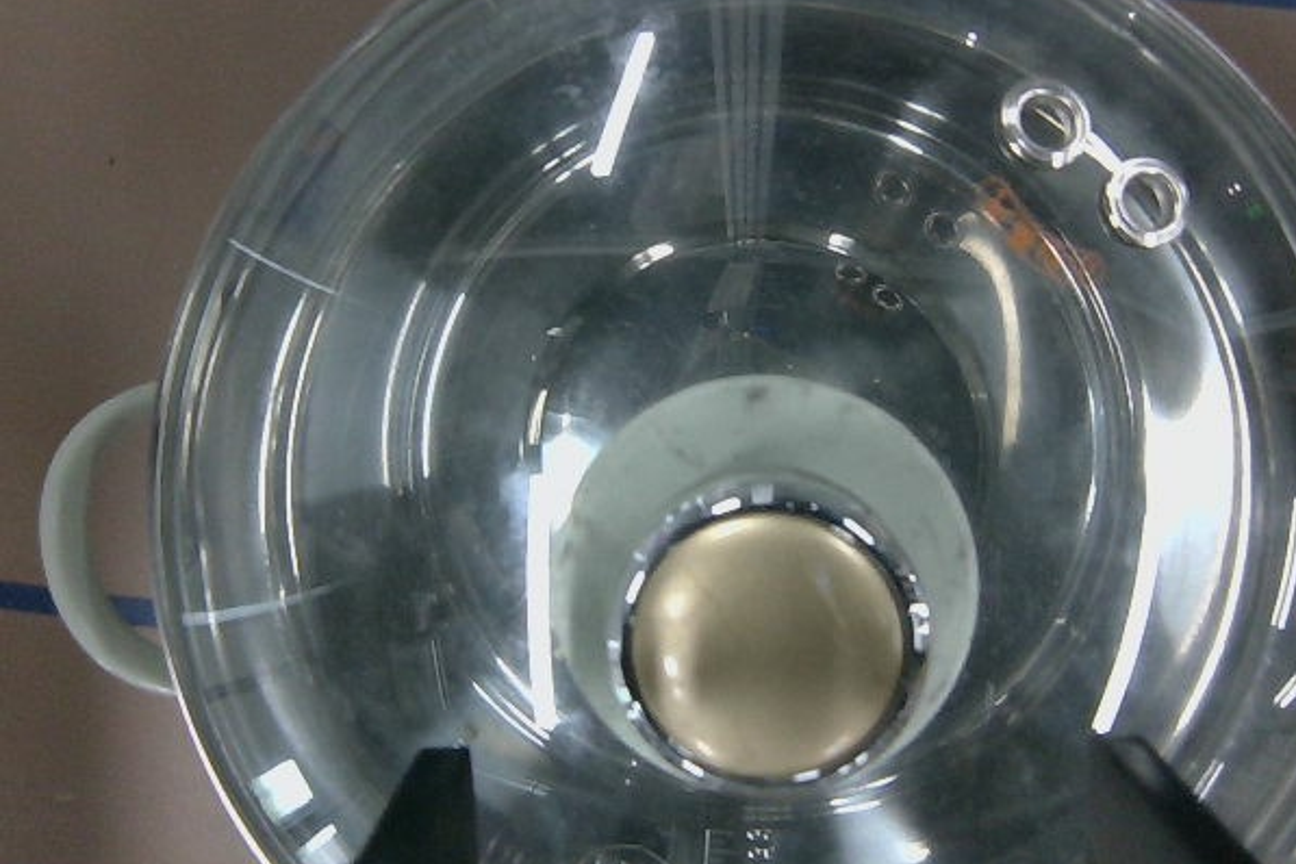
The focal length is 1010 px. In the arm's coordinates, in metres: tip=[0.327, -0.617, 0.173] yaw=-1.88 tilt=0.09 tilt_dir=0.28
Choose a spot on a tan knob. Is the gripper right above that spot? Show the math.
Tan knob: pixel (771, 648)
Where the gripper would land: (773, 760)
Offset right in the picture ≈ 0.001 m
Offset up in the picture ≈ 0.024 m
Picture right, in the arm's axes = (cos(yaw), sin(yaw)) = (cos(-1.88), sin(-1.88)) = (-0.304, -0.953)
Picture up, in the arm's axes = (-sin(yaw), cos(yaw)) = (0.953, -0.304)
Move = offset right × picture right + offset up × picture up = 0.001 × (-0.304, -0.953) + 0.024 × (0.953, -0.304) = (0.023, -0.008) m
Goal = tip + move = (0.327, -0.617) + (0.023, -0.008) = (0.350, -0.625) m
Distance to move = √(0.023² + (-0.008)²) = 0.024 m
Lined up (within 0.02 m)? 0.024 ≥ 0.02, so no
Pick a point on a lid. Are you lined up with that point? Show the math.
Lid: pixel (433, 309)
Where the gripper would land: (773, 760)
Offset right in the picture ≈ -0.082 m
Offset up in the picture ≈ 0.078 m
Picture right, in the arm's axes = (cos(yaw), sin(yaw)) = (cos(-1.88), sin(-1.88)) = (-0.304, -0.953)
Picture up, in the arm's axes = (-sin(yaw), cos(yaw)) = (0.953, -0.304)
Move = offset right × picture right + offset up × picture up = -0.082 × (-0.304, -0.953) + 0.078 × (0.953, -0.304) = (0.099, 0.054) m
Goal = tip + move = (0.327, -0.617) + (0.099, 0.054) = (0.426, -0.563) m
Distance to move = √(0.099² + 0.054²) = 0.113 m
Lined up (within 0.02 m)? 0.113 ≥ 0.02, so no
